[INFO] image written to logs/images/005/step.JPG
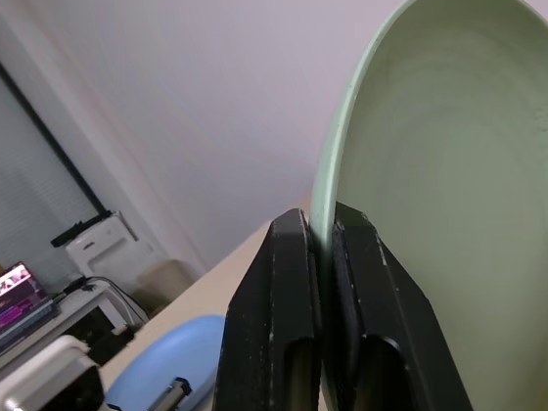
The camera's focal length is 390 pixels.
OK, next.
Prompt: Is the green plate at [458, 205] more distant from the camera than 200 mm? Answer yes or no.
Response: No.

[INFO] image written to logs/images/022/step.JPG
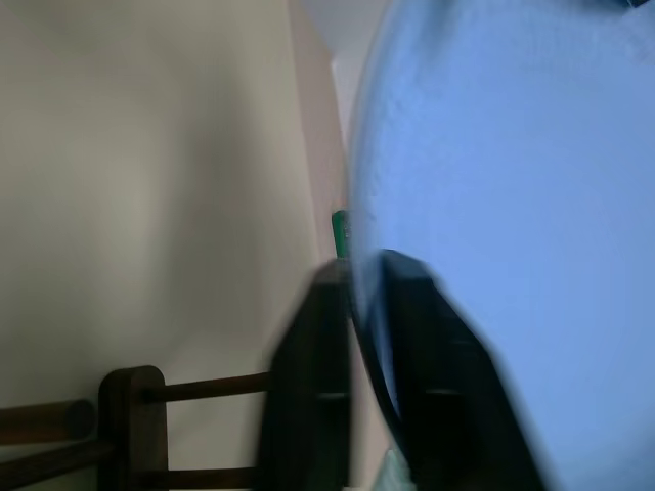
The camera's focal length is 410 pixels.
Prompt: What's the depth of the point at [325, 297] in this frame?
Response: Somewhere near 76 mm.

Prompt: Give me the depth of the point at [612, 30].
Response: That's 145 mm.

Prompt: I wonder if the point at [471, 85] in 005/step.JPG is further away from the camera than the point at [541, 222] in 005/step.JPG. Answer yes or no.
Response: No.

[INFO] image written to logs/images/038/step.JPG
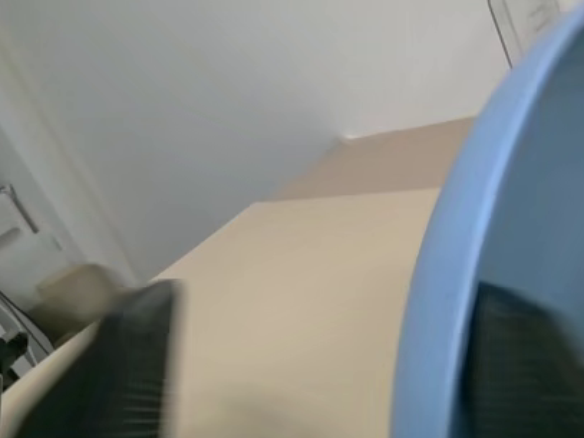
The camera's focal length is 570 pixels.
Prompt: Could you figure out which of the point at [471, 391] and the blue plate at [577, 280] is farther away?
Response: The blue plate at [577, 280] is farther.

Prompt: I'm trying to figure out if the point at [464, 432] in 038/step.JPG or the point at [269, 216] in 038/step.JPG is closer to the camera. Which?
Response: Looks like the point at [464, 432] in 038/step.JPG.

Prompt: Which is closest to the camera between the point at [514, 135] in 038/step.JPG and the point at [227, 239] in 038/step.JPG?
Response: Pretty sure it's the point at [514, 135] in 038/step.JPG.

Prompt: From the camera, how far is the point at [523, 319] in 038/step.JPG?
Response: The camera is 75 mm from the point at [523, 319] in 038/step.JPG.

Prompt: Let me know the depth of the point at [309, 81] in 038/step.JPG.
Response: Roughly 878 mm from the viewpoint.

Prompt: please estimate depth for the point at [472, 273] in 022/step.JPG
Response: 118 mm, roughly.

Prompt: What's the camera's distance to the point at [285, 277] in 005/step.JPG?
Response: It's 67 mm away.

